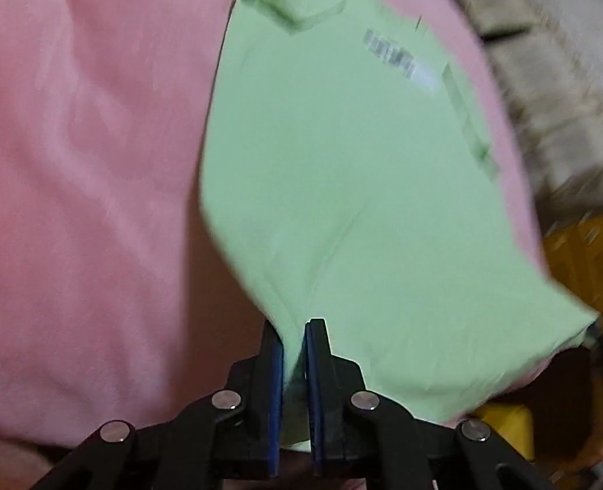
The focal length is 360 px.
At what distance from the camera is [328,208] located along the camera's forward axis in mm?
232

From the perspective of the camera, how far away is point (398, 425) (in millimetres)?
68

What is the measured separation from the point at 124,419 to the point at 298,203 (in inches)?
6.09

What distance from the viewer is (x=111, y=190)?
16.0cm

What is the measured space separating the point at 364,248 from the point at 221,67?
0.160m

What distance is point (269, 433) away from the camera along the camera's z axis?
0.070m

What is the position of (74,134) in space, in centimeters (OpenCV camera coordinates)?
(-11.8, -5.8, 15.4)

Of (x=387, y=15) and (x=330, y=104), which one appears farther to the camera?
(x=387, y=15)

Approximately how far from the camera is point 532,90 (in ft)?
3.486

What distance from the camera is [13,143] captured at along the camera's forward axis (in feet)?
0.426

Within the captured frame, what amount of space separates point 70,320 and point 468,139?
0.520m

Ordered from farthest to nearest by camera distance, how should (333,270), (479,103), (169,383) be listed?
(479,103) > (333,270) > (169,383)

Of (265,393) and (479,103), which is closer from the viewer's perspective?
(265,393)

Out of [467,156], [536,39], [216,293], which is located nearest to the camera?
[216,293]

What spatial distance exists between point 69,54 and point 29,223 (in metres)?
0.111

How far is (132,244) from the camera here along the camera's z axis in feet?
0.523

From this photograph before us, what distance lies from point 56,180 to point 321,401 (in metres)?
0.154

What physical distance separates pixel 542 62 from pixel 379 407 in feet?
5.092

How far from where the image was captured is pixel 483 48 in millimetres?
1245

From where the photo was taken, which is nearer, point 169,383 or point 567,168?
point 169,383

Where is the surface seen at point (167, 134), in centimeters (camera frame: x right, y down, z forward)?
(-7.6, -6.3, 18.7)

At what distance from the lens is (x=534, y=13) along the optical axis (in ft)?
3.651

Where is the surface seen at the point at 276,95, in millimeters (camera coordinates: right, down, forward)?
(-17, -106, 239)
